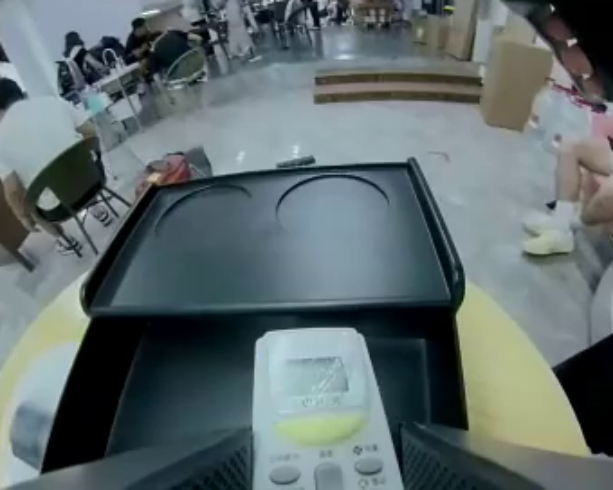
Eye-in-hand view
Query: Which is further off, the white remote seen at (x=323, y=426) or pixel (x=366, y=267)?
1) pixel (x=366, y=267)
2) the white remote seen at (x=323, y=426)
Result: 1
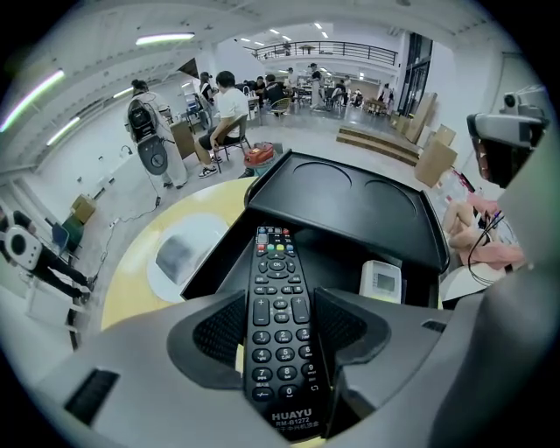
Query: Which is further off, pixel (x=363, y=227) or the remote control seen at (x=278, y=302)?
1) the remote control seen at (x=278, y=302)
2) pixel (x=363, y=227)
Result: 2
